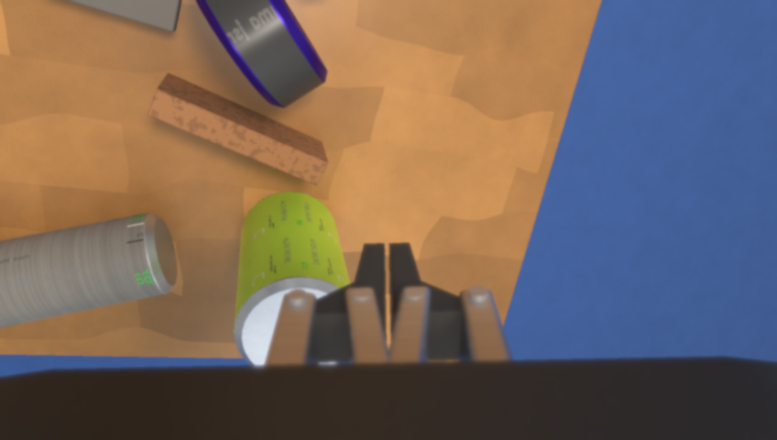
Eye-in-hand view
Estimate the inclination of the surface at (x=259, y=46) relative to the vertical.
87 degrees.
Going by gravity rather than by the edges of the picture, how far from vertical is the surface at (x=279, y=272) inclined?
0 degrees.
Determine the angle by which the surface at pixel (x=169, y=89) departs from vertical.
1 degree.
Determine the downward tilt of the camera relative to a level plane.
62 degrees.
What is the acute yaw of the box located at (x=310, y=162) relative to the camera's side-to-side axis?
29 degrees.
